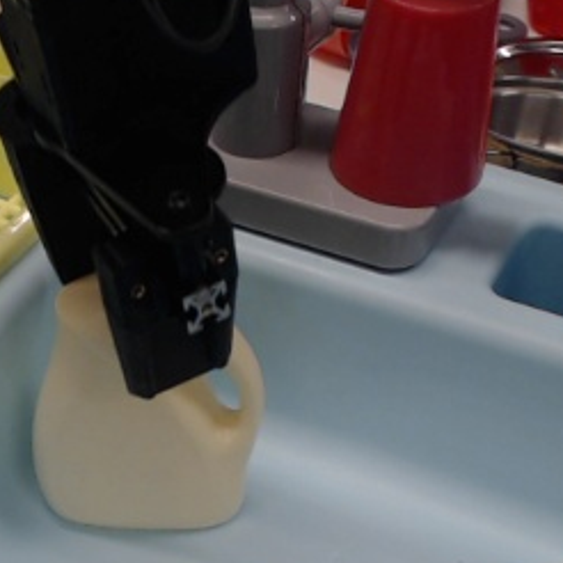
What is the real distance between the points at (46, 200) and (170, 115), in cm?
6.0
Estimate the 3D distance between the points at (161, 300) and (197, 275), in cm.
1.6
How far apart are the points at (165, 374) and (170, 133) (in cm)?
6.1
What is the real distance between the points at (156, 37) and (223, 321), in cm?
6.6
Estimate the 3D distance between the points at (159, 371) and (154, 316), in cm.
2.7
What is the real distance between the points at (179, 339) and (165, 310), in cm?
2.2
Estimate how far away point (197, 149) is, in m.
0.290
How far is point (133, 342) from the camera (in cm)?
31.0
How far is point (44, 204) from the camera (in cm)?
35.2
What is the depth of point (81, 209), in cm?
35.7
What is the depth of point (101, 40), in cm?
28.1
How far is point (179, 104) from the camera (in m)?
0.300
